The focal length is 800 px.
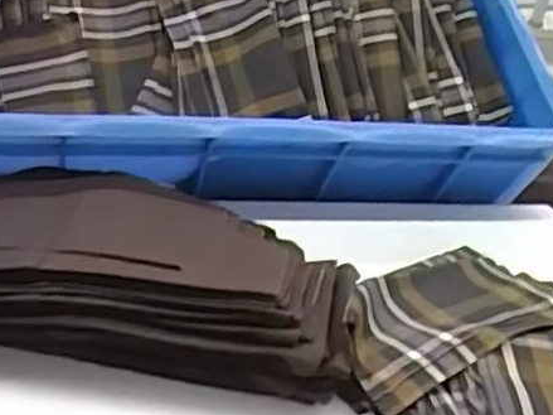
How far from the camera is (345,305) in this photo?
19.29 inches

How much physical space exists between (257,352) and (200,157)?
23.5 cm

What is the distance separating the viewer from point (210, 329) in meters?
0.446

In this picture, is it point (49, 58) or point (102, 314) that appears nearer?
point (102, 314)

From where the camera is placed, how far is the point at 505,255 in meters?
0.715

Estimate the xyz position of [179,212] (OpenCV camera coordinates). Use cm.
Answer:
(-7.0, 0.4, 56.9)

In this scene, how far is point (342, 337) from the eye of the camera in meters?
0.470

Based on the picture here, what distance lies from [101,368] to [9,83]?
0.306 metres

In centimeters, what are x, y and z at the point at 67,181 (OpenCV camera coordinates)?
(-15.5, -2.0, 58.2)

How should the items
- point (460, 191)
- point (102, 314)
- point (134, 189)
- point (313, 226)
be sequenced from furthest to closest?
point (460, 191), point (313, 226), point (134, 189), point (102, 314)

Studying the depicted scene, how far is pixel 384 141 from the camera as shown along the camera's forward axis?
0.667 metres

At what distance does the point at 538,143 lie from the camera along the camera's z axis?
69.5 cm

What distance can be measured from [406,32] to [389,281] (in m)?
0.296

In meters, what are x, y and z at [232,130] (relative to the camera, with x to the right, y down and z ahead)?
(-0.035, -0.060, 0.623)

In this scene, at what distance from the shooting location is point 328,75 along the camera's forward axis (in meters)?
0.699

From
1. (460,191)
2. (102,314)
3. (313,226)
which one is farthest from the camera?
(460,191)

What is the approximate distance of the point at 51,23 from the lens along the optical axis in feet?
2.298

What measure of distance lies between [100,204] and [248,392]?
0.569 feet

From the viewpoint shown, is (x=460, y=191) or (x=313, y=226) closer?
(x=313, y=226)

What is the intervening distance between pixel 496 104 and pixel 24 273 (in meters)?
0.473

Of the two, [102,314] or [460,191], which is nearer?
[102,314]

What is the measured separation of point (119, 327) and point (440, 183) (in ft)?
1.233

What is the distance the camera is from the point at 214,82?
706 millimetres
